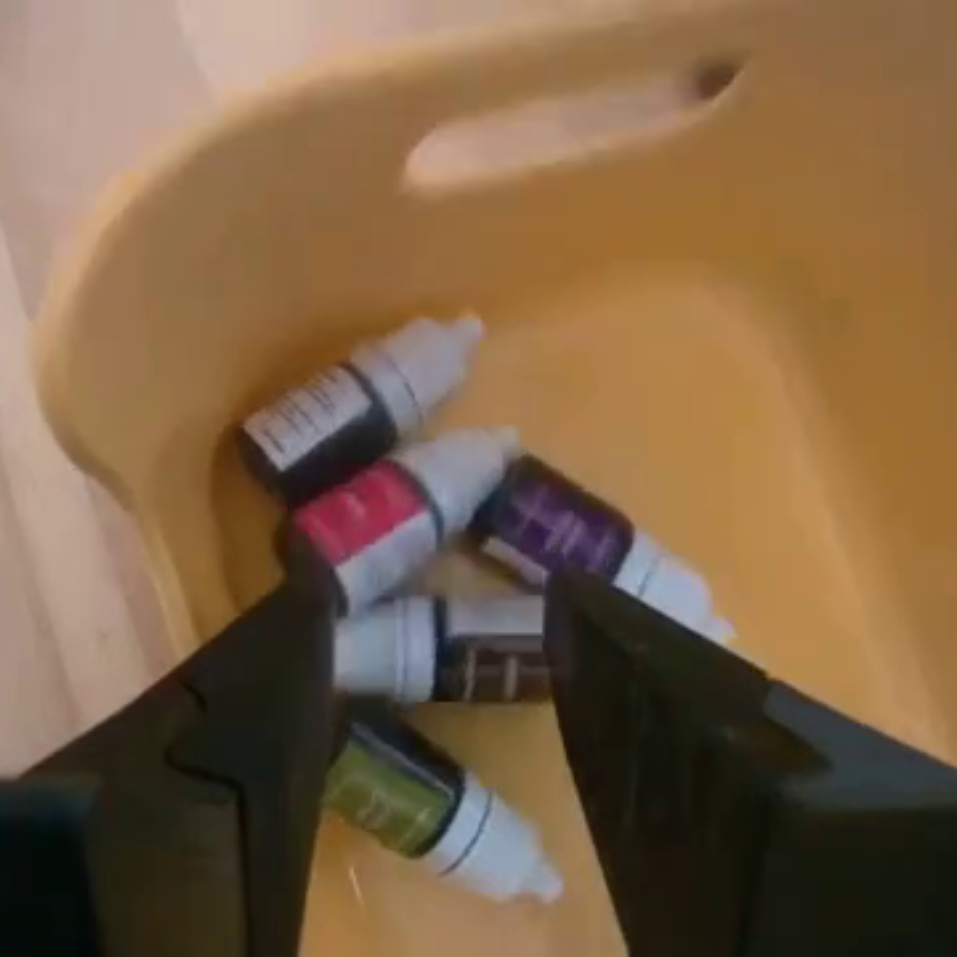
[request] How far must I translate sideways so my jaws align with the yellow-orange bin at (883, 400), in inches? Reply in plain English.
[reply] The TCP must translate sideways to align with the yellow-orange bin at (883, 400), by 3.4 inches to the right.
[request] From the tips of the fingers, how far is it to the white-and-dark bottle at (429, 647), in inches? Reply in plain English.
[reply] The separation between the fingertips and the white-and-dark bottle at (429, 647) measures 1.6 inches.
[request] How much further along its pointing direction must the tool tip go to reach the level of the yellow-orange bin at (883, 400), in inches? Reply in plain English.
[reply] Moving straight along its axis, the tool tip reaches the level of the yellow-orange bin at (883, 400) after 2.2 inches.
[request] How far vertically does the yellow-orange bin at (883, 400) sit from the gripper's forward line, in the gripper's own frame, in inches? Reply in plain English.
[reply] To bring the jaws onto the yellow-orange bin at (883, 400) vertically in the wrist view, the gripper should travel 0.5 inches up.
